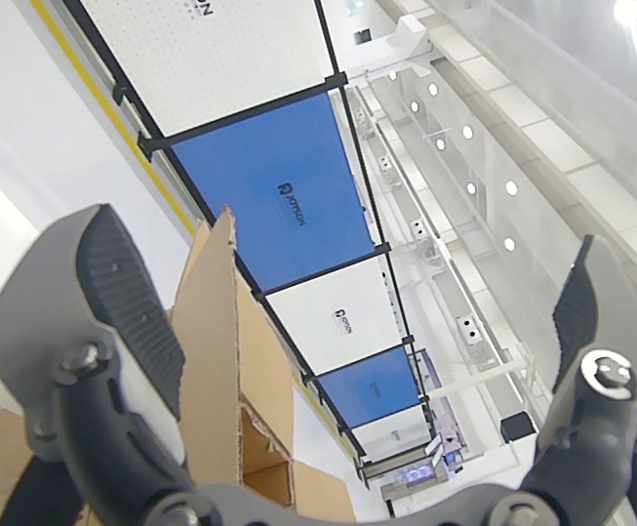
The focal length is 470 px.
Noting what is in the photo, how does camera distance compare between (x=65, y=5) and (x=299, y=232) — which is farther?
(x=299, y=232)

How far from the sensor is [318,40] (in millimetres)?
2309

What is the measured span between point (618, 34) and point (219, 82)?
8.580 metres

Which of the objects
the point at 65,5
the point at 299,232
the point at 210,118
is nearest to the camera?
the point at 65,5

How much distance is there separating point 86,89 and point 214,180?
887 mm

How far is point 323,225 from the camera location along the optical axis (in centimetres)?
327.7

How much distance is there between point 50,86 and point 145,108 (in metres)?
0.631

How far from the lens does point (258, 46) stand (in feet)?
7.472

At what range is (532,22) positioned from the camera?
934.7 centimetres

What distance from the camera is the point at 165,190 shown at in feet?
8.864

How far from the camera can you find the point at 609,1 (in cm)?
758.0

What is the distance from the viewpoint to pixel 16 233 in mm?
493

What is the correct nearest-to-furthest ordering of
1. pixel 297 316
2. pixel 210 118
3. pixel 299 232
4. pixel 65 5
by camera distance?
1. pixel 65 5
2. pixel 210 118
3. pixel 299 232
4. pixel 297 316

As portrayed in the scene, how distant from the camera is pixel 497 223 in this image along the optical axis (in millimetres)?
10839

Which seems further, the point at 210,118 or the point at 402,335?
the point at 402,335

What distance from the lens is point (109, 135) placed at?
87.95 inches

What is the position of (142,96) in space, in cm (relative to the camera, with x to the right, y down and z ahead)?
(-90.5, -85.7, 237.7)

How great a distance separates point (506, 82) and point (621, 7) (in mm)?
3088

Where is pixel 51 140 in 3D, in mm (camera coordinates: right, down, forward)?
(-998, -457, 1747)

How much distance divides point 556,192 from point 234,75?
8.859 metres

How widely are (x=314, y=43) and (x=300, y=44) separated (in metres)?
0.072

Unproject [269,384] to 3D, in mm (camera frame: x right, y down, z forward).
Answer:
(-59, 151, 600)

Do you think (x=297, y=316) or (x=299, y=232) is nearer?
(x=299, y=232)
